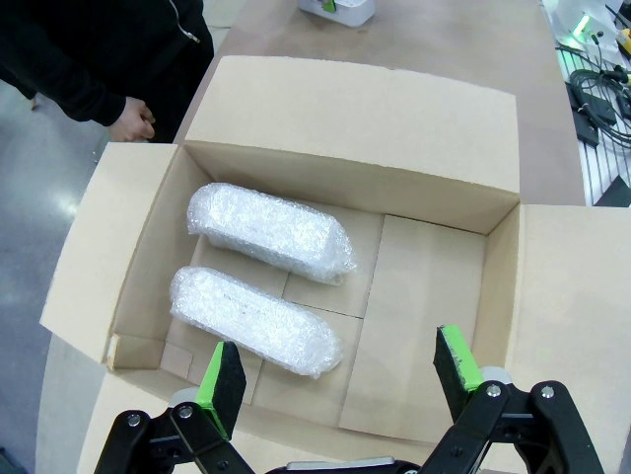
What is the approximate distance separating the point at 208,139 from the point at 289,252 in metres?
0.14

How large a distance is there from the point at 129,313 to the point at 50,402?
1.60 metres

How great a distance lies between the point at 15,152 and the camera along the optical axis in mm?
1861

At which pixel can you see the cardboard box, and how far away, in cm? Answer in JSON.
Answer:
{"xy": [365, 128], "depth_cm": 32.9}

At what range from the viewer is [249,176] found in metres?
0.40

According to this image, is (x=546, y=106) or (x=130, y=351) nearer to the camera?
(x=130, y=351)

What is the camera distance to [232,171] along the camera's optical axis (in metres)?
0.40

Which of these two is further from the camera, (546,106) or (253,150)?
(546,106)

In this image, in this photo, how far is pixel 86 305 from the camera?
0.31m

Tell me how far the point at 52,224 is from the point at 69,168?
349 millimetres

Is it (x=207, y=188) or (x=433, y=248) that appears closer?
(x=207, y=188)

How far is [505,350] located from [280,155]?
275mm

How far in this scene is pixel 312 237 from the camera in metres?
0.33

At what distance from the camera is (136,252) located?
1.060ft

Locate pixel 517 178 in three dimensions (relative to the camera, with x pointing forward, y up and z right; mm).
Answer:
(298, 60, 192)

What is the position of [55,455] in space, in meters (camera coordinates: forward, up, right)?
(1.166, -1.039, -1.257)

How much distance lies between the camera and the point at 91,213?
0.34 metres

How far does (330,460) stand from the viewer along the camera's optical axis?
24.0 cm
